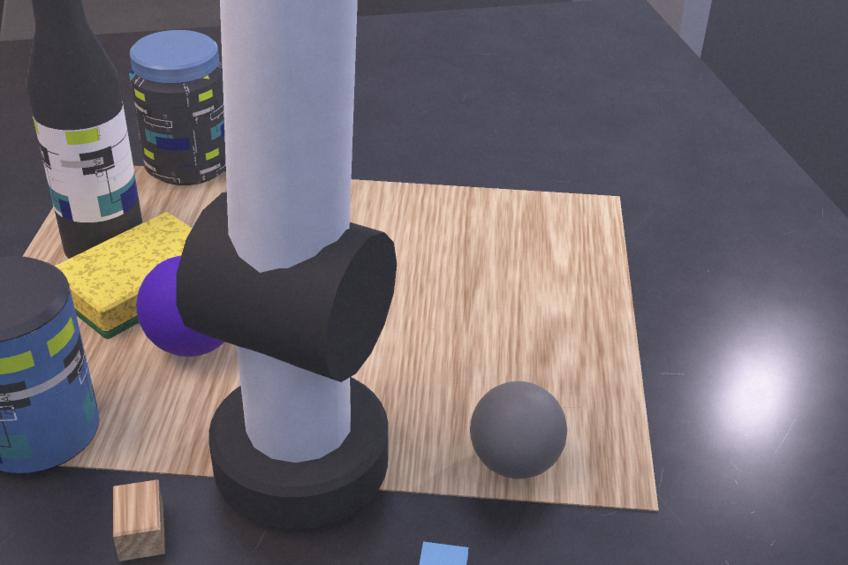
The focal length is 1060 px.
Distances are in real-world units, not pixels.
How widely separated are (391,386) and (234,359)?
0.107 meters

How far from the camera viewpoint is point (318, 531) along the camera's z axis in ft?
1.962

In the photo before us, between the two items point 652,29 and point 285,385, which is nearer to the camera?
point 285,385

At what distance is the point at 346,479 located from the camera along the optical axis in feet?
1.917

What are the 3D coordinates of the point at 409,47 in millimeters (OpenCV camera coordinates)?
(-15, -239, 1080)

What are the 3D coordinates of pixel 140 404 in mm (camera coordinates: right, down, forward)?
(-178, 77, 671)

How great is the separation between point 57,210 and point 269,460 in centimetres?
28.6

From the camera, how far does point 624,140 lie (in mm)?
945

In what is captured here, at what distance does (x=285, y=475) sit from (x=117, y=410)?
0.478 ft

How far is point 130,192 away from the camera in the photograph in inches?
30.10

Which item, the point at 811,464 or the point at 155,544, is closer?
the point at 155,544

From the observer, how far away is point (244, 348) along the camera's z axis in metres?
0.551

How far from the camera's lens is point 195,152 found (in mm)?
845

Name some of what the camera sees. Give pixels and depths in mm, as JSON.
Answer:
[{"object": "ball", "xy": [518, 430], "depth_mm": 595}]

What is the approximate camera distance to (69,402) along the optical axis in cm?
60.8

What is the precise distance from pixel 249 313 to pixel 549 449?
0.194m

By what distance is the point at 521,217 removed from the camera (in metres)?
0.845

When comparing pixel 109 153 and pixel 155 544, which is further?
pixel 109 153
